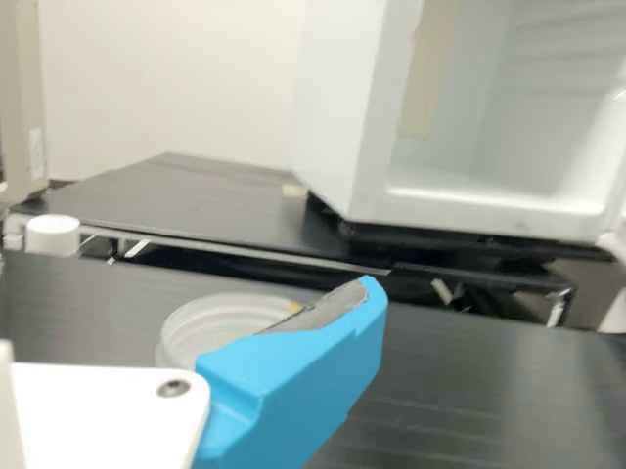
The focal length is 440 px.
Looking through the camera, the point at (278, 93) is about 42.0 inches away.
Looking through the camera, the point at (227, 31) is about 40.5 inches away.
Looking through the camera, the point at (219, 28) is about 40.4 inches away.
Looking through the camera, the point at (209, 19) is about 40.1 inches away.
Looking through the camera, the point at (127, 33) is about 40.7 inches away.
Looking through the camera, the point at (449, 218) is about 16.7 inches away.
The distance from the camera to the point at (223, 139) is 43.5 inches.
